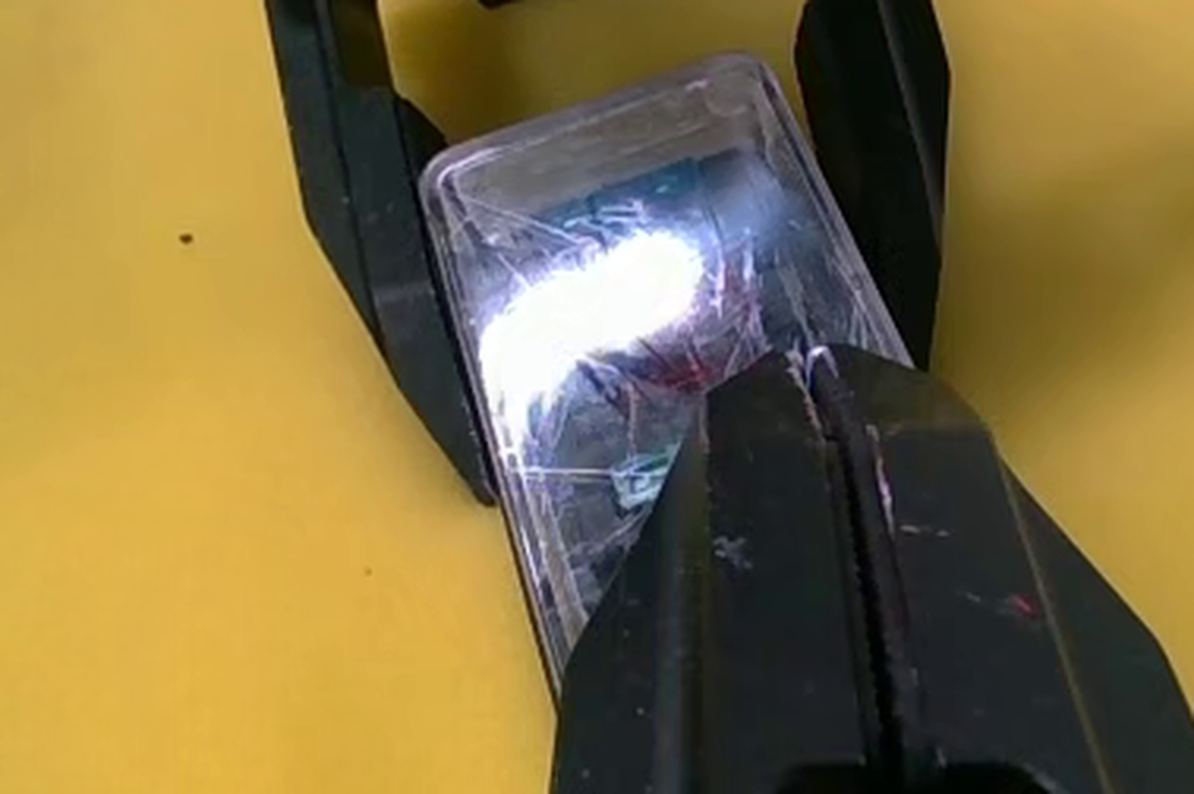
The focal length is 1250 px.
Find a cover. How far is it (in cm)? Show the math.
Location: (612, 291)
Endpoints: (486, 420), (874, 289)
Span in pixels = √((874 - 486)² + (420 - 289)²) = 410 px
Physical span ≈ 4.0 cm
Depth = focal length × physical span / span in pixels = 1250 × 4.0 / 410 = 12.2 cm
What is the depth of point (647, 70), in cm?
17.6
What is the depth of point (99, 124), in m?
0.17
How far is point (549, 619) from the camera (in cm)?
10.9
